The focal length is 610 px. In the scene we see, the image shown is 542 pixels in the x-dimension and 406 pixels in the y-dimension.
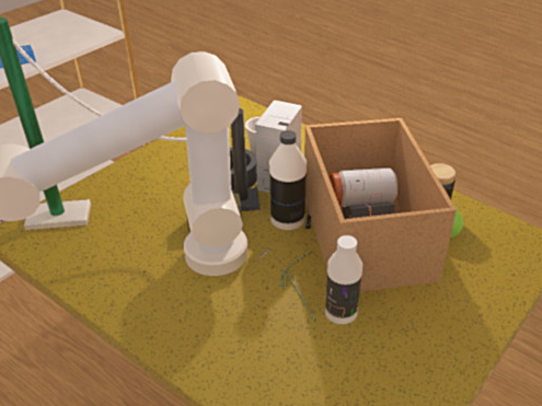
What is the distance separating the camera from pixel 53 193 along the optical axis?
1.21m

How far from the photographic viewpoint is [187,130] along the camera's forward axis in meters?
0.98

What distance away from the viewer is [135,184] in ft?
4.42

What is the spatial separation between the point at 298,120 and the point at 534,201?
1453 millimetres

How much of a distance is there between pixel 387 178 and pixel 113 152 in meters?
0.51

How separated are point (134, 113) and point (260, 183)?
412 millimetres

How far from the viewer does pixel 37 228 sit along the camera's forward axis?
48.62 inches

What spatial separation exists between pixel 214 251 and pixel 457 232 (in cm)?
46.8

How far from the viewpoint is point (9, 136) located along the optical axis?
214.7 cm

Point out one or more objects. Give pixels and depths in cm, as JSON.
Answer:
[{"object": "bottle", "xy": [344, 282], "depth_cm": 96.8}, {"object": "jar", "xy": [364, 186], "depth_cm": 117.4}]

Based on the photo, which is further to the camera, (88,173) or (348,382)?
(88,173)

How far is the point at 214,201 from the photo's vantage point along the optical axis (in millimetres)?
1048

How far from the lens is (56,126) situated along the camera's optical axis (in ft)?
7.20

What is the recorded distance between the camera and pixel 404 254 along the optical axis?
104.4 centimetres

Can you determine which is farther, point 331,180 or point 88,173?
point 88,173

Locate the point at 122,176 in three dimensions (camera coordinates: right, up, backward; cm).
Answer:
(-31.8, 5.6, -137.0)

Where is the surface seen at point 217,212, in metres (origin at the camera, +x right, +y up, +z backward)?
(-0.088, -0.017, -1.046)

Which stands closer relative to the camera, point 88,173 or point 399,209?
point 399,209
